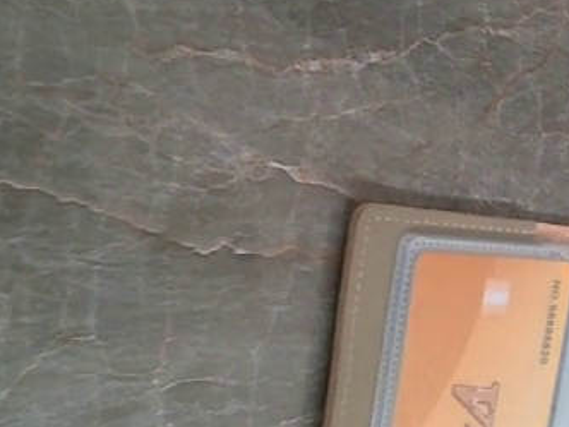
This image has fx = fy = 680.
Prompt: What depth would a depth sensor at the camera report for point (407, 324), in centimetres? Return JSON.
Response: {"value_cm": 16.8}

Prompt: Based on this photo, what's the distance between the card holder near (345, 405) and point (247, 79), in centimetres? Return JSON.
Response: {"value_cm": 8.4}

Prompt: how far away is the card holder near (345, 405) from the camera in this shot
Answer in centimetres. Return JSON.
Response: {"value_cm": 17.0}

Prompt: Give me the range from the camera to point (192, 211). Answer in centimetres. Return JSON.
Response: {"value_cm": 15.5}

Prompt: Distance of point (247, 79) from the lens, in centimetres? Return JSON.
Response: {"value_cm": 15.5}

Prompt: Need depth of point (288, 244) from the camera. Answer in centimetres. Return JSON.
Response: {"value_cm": 16.4}

